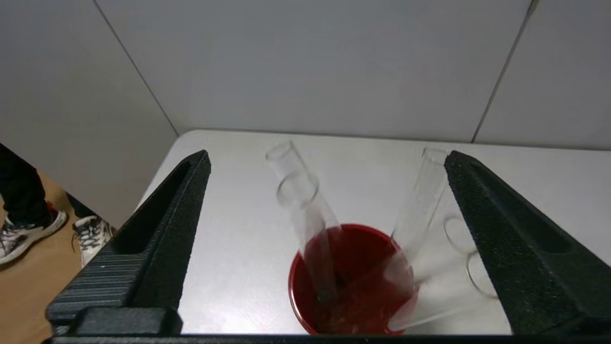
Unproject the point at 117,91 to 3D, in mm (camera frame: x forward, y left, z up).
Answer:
(427, 259, 109)

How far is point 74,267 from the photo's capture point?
4.028ft

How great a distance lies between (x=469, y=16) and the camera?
26.1 centimetres

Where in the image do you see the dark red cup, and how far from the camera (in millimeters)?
[353, 281], 244 millimeters

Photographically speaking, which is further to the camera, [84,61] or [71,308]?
[84,61]

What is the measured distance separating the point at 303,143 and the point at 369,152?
0.09m

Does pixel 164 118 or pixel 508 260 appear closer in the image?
pixel 508 260

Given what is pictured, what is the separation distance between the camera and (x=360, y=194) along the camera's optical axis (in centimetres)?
34.9

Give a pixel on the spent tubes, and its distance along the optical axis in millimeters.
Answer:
(306, 209), 346 millimeters

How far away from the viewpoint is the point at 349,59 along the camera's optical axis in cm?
31.6

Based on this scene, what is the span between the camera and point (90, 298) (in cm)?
6.4

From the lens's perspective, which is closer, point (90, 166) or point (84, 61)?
point (84, 61)

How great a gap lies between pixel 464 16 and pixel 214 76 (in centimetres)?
26.9

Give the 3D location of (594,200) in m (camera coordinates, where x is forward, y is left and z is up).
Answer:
(0.309, -0.295, -0.032)

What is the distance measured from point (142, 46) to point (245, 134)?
16.3cm

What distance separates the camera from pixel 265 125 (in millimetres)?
424

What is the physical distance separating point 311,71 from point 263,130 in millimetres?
126

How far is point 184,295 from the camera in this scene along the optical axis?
11.81 inches

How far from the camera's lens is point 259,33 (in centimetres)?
31.3
